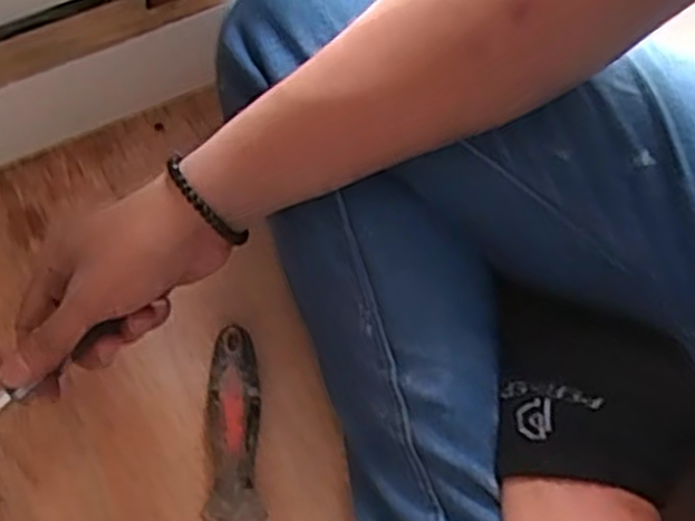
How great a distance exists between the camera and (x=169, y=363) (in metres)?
0.537

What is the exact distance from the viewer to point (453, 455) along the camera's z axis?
17.79 inches

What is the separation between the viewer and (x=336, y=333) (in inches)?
18.80

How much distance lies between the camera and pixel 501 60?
41.6 centimetres

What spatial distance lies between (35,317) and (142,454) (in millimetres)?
116

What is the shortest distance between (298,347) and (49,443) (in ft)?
0.557

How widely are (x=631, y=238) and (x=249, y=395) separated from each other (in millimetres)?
230

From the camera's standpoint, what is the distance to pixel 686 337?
44.7 cm

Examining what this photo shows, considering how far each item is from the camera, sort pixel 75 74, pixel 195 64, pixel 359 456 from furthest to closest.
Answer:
pixel 195 64 → pixel 75 74 → pixel 359 456

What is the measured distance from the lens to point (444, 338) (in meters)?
0.456

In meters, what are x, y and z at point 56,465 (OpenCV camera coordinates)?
(-0.179, 0.127, 0.498)

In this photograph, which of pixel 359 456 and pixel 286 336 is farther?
pixel 286 336

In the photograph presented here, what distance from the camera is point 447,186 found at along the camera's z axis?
1.489 ft

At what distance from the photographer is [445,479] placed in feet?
1.496

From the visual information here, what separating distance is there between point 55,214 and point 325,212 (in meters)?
0.228

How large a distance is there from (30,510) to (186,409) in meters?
0.112

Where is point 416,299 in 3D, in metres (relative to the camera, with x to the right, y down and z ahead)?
(0.036, 0.021, 0.458)

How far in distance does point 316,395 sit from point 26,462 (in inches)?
7.36

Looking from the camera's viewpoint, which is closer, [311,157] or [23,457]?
[311,157]

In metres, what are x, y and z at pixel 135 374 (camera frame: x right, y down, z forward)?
(-0.136, 0.073, 0.526)

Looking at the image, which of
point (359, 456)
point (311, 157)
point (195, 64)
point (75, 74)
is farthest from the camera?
point (195, 64)

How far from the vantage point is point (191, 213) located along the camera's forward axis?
424mm

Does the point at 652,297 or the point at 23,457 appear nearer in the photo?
the point at 652,297
